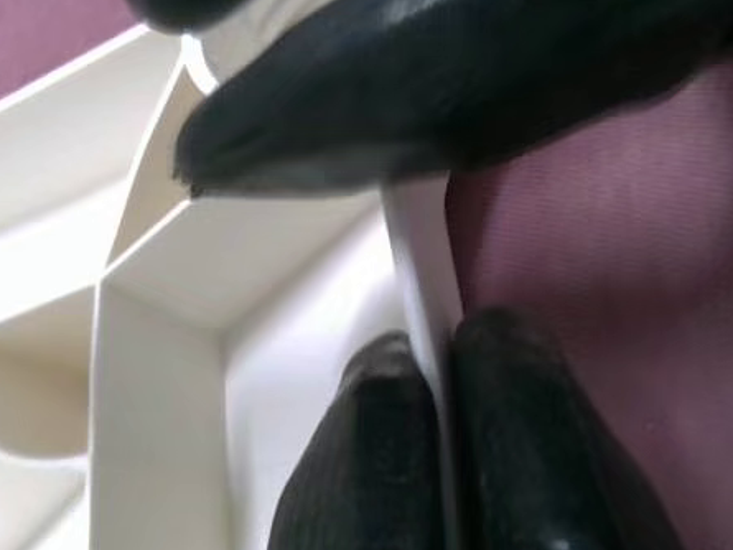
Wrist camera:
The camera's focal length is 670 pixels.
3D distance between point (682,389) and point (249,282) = 86 mm
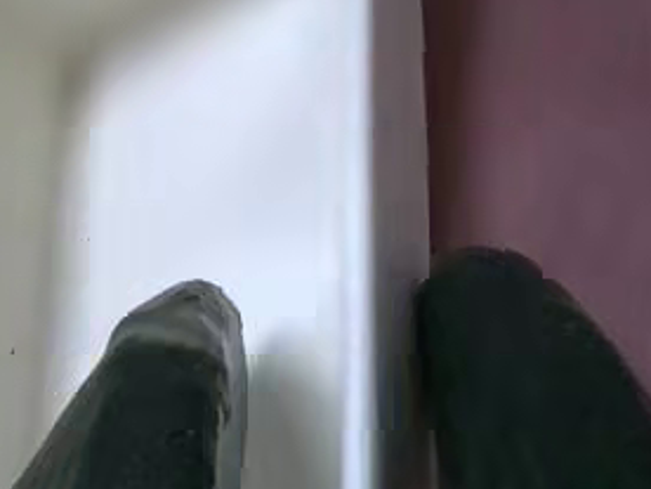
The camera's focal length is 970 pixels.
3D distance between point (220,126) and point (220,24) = 16 mm
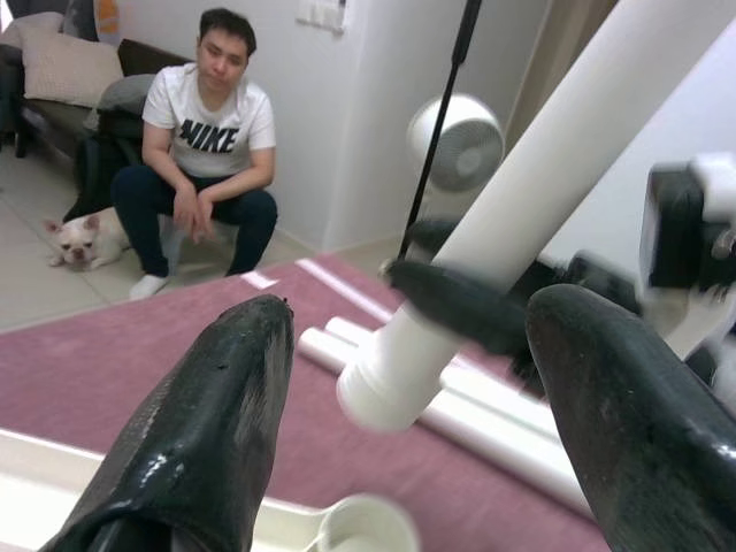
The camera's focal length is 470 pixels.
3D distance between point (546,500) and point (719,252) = 306 mm
